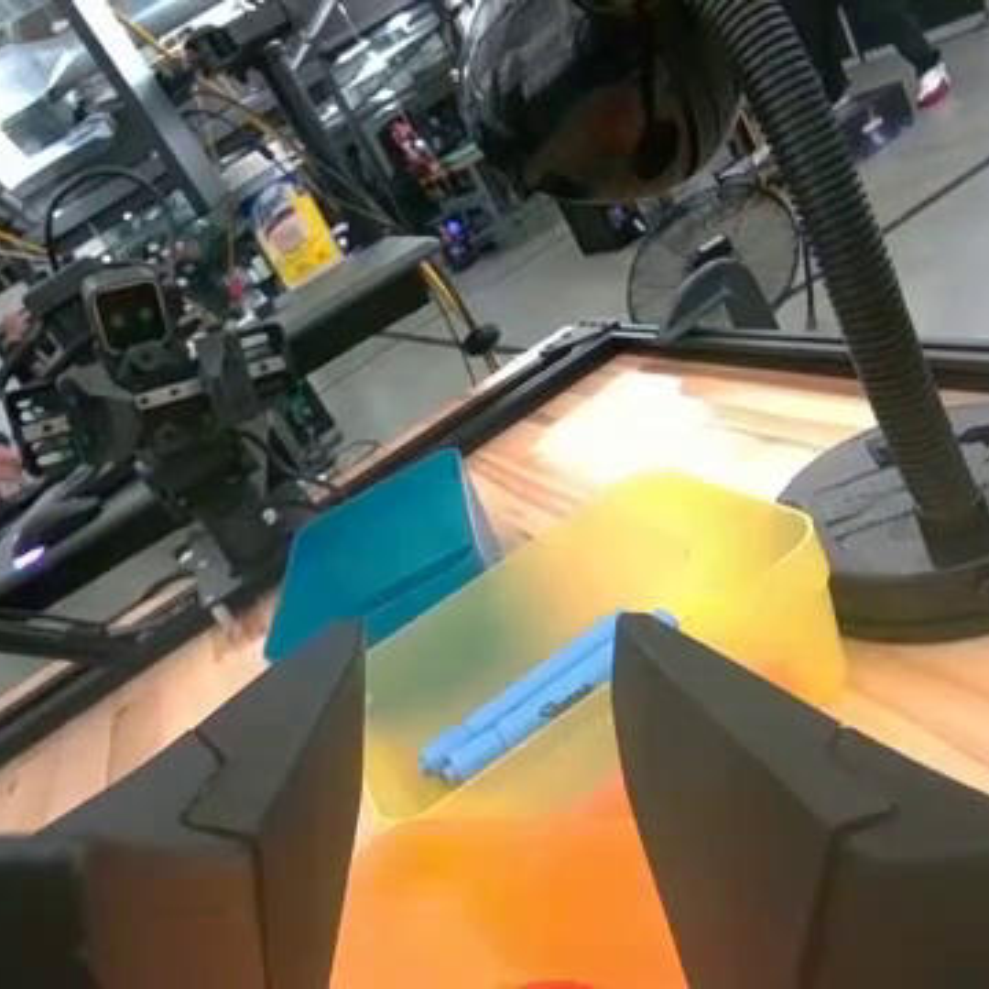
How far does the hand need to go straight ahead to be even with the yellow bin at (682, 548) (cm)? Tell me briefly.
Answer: Approximately 29.2 cm.
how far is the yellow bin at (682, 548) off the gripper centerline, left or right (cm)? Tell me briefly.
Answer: Estimate: 11.8 cm to the right.
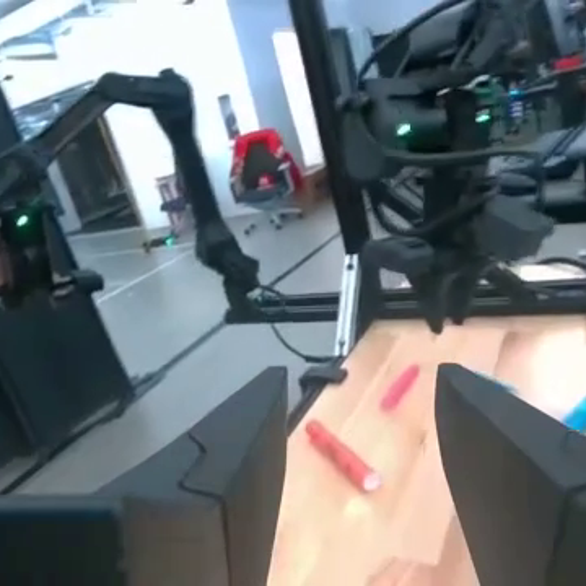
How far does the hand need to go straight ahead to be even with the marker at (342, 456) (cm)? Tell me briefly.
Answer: Approximately 32.6 cm.
